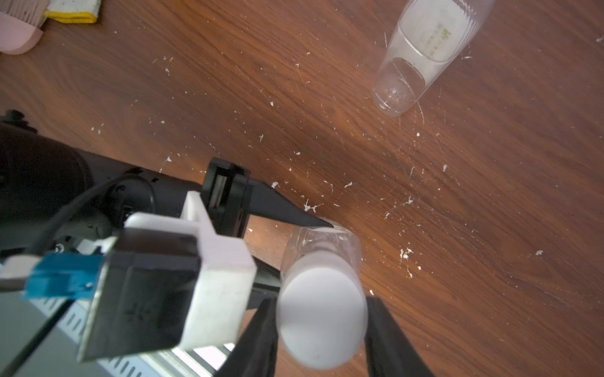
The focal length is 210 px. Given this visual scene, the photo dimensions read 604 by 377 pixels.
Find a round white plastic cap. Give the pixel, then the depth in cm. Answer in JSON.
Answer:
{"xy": [322, 313], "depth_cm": 8.2}

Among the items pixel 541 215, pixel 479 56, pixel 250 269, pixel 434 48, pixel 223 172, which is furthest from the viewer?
pixel 479 56

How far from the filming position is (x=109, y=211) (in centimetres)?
13.8

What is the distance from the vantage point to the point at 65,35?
0.32m

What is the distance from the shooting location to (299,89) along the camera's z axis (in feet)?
1.05

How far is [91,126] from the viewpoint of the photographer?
0.31 m

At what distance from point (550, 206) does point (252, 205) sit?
42.1cm

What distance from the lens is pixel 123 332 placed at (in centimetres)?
6.3

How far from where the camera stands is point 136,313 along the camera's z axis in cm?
6.4

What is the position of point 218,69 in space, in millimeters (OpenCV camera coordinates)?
(-144, -172, 322)

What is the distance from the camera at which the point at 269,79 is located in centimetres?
32.1

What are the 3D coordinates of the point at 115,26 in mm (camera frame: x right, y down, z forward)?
(-306, -236, 327)

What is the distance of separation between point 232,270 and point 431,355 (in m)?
0.33

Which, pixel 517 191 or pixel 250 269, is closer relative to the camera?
pixel 250 269

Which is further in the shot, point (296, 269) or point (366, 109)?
point (366, 109)

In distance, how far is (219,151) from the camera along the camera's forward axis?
1.013 ft

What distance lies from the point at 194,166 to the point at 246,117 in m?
0.10

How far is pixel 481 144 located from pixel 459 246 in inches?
5.75
